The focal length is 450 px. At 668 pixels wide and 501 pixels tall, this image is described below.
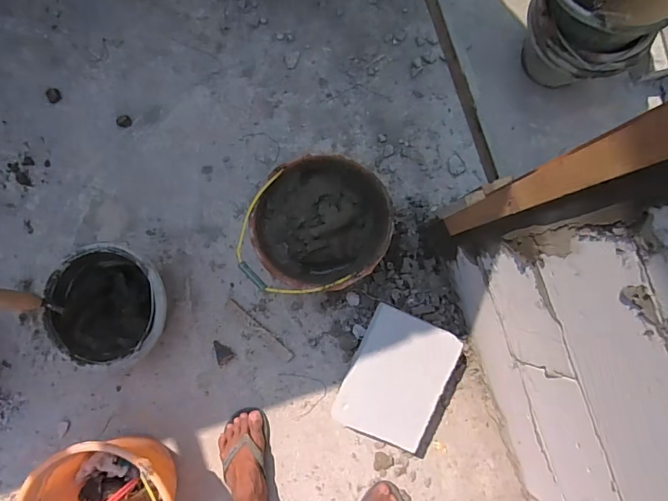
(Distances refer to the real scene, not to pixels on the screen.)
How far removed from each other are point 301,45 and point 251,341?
2.366ft

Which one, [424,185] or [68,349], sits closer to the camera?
[68,349]

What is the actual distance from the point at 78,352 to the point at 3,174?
482mm

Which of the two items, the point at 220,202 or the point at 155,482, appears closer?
the point at 155,482

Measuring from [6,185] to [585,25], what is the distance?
49.88 inches

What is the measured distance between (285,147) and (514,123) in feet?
1.84

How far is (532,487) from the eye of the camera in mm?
982

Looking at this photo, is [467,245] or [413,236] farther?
[413,236]

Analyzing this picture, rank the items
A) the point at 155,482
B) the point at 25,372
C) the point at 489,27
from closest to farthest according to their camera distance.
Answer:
the point at 155,482, the point at 25,372, the point at 489,27

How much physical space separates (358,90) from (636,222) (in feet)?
2.53

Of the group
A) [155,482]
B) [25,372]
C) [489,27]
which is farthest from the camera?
[489,27]

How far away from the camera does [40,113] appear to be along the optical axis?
1.05 m

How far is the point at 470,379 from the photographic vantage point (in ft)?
3.51

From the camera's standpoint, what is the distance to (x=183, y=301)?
3.426 ft

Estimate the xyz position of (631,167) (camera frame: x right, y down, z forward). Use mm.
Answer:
(279, -78, 441)

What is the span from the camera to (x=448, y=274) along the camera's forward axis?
42.58 inches

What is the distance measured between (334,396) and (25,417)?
27.98 inches

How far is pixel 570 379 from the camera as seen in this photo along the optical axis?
2.283 ft

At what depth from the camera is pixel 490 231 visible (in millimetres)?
788

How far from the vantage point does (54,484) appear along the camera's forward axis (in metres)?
0.87

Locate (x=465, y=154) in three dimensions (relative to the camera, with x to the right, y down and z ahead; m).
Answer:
(0.313, -0.231, 1.108)

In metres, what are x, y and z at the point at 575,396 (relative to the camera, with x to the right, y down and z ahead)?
(0.364, 0.222, 0.698)

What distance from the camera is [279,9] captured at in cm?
109.5
